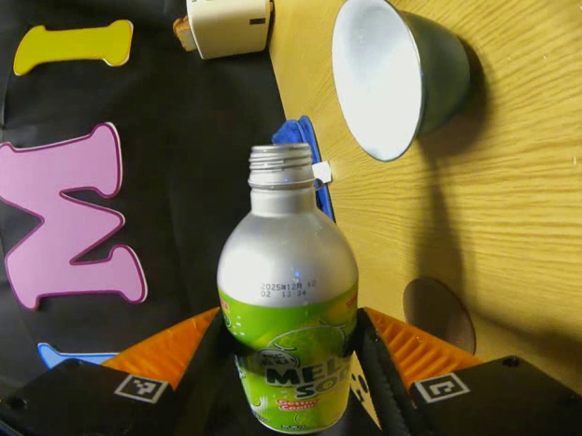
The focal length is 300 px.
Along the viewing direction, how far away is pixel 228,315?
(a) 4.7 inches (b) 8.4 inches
a
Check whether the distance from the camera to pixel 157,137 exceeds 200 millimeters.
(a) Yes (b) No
a
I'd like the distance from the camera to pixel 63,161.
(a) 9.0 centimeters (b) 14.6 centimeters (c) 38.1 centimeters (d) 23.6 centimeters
c
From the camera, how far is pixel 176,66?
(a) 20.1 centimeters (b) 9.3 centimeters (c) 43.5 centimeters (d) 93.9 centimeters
c
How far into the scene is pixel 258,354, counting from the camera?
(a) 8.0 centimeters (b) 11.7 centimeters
b
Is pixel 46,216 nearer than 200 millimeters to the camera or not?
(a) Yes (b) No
b
